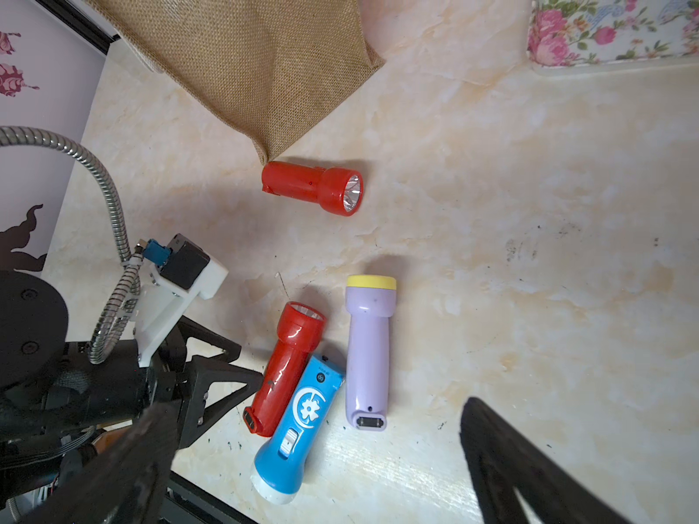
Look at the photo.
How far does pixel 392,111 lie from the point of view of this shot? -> 33.4 cm
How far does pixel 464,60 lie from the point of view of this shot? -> 31.7 cm
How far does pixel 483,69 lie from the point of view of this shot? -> 30.8 cm
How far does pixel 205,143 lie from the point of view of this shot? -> 43.5 cm
